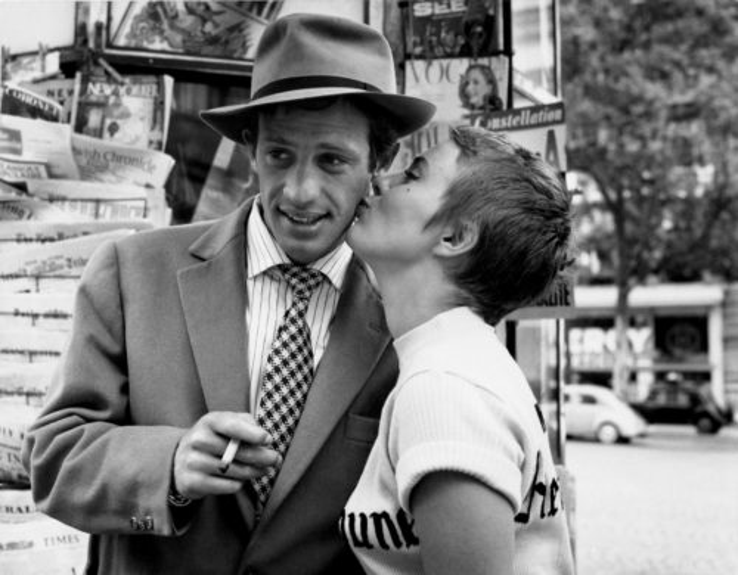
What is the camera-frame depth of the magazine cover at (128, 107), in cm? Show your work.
Edges: (71, 111), (171, 111)
True size across the line of sight ≈ 36.3 cm
Apparent size = 171 - 71 = 100 px
Focal length ≈ 960 px
Depth = focal length · true size / apparent size = 960 · 36.3 / 100 = 348.5 cm
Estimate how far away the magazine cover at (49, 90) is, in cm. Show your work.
Edges: (22, 84), (74, 84)
True size across the line of sight ≈ 19.4 cm
Apparent size = 74 - 22 = 52 px
Depth = focal length · true size / apparent size = 960 · 19.4 / 52 = 358.2 cm
